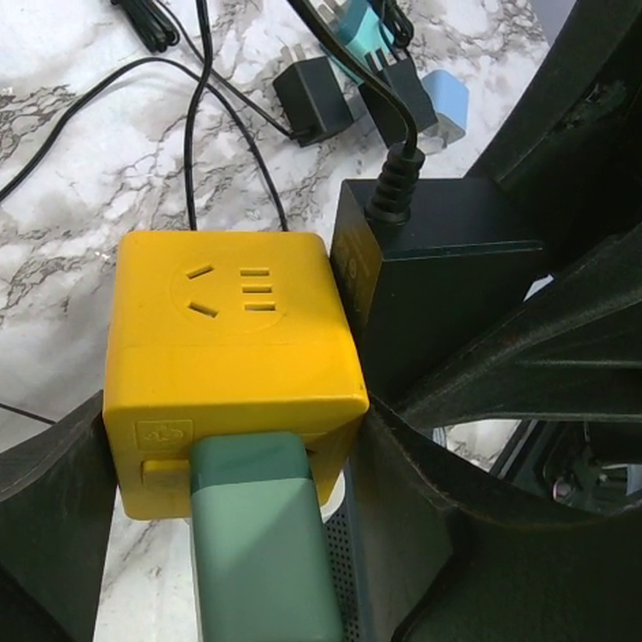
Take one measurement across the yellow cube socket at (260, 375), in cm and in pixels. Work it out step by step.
Actual span: about 5.6 cm
Opposite edges: (107, 375), (361, 375)
Span in pixels = 361 - 107 = 254 px
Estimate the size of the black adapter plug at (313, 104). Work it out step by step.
Actual span: about 5.2 cm
Opposite edges: (296, 62), (328, 138)
Span in pixels = sqrt((328 - 296)^2 + (138 - 62)^2) = 82 px
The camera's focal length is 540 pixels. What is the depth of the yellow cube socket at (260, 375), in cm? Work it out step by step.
Depth = focal length * actual span / span in pixels = 540 * 5.6 / 254 = 11.9 cm
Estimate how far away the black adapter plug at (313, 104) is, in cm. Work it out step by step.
Depth = focal length * actual span / span in pixels = 540 * 5.2 / 82 = 34.2 cm
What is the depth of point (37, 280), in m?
0.258
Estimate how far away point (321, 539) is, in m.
0.106
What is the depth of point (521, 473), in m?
0.448
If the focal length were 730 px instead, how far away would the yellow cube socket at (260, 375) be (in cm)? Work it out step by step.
Depth = focal length * actual span / span in pixels = 730 * 5.6 / 254 = 16.1 cm
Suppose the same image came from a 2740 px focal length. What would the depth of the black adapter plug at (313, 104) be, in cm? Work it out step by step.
Depth = focal length * actual span / span in pixels = 2740 * 5.2 / 82 = 173.8 cm
